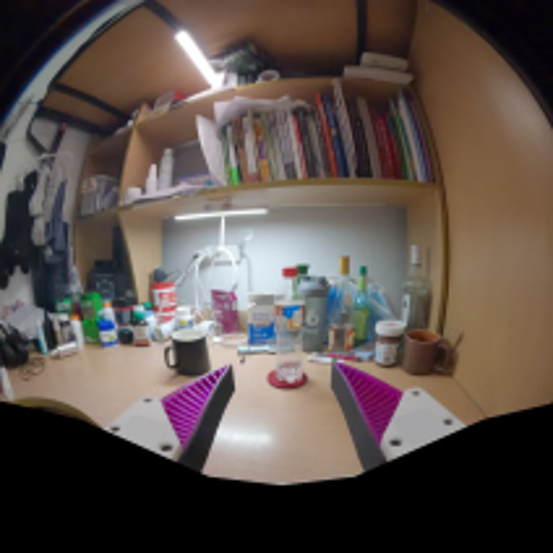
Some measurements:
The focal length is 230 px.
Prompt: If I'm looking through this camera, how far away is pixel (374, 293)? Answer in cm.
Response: 66.2 cm

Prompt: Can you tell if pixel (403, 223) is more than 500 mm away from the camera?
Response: yes

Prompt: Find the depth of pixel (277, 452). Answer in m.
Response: 0.264 m

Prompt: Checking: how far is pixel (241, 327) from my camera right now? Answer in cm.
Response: 84.0 cm

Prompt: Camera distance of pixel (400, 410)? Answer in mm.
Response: 75 mm

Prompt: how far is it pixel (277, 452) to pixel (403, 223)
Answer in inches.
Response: 36.5 in

